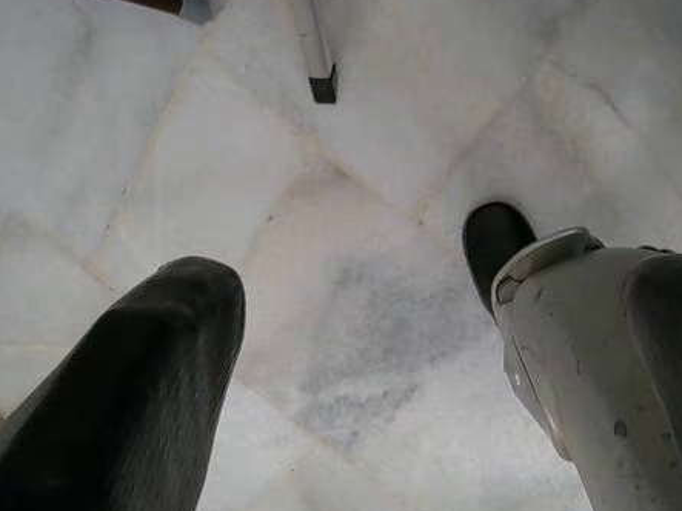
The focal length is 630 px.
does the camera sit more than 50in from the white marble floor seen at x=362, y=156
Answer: No.
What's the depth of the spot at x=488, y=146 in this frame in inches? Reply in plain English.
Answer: The image puts the spot at x=488, y=146 at a depth of 23.2in.
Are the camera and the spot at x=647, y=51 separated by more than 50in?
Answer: No.
